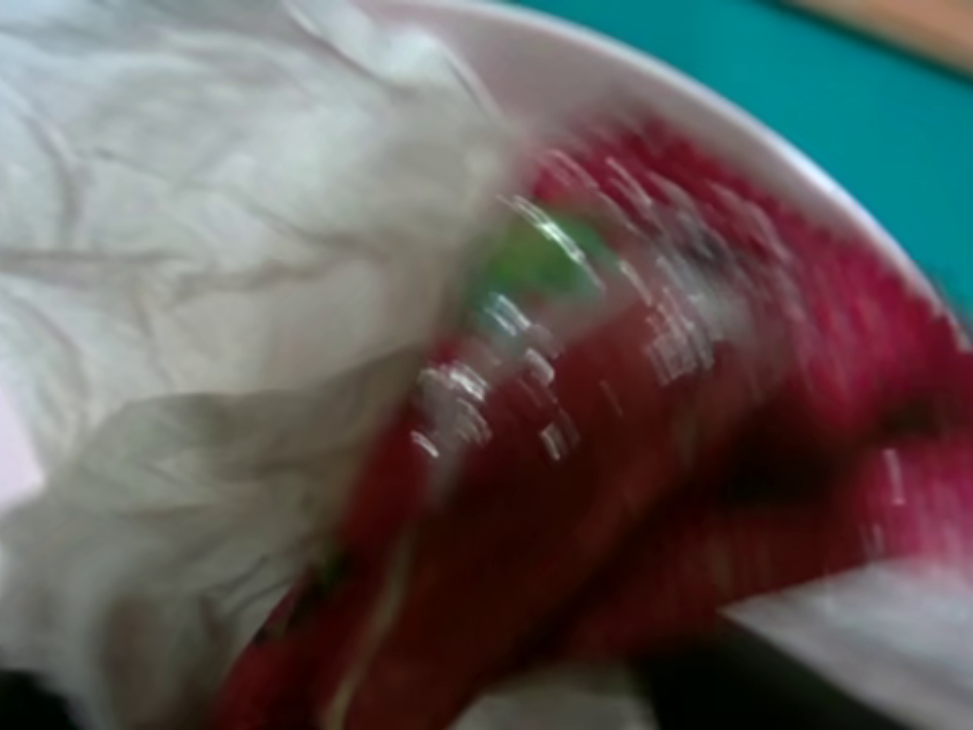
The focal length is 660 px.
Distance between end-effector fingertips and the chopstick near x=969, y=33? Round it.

Approx. 0.11 m

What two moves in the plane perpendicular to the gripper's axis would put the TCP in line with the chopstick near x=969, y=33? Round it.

Right 0.08 m; up 0.07 m

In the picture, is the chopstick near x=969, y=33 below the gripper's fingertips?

No

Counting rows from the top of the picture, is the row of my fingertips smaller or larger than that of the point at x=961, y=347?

Larger

